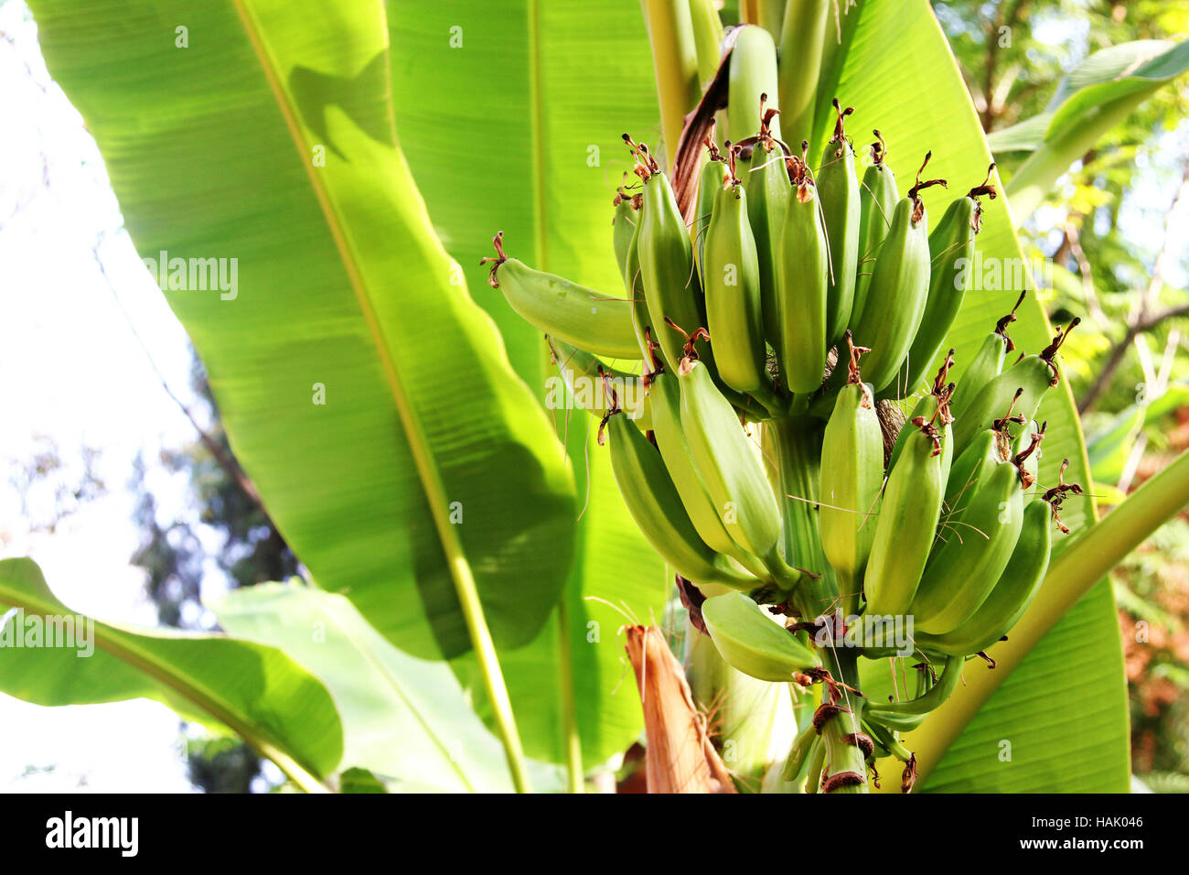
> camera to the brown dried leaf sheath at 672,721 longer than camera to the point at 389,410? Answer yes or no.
No.
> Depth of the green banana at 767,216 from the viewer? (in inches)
About 24.1 in.
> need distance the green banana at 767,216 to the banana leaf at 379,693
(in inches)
About 31.8 in.
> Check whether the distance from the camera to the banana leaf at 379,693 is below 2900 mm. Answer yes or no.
Yes.
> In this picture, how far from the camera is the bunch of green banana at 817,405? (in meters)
About 0.631 m.
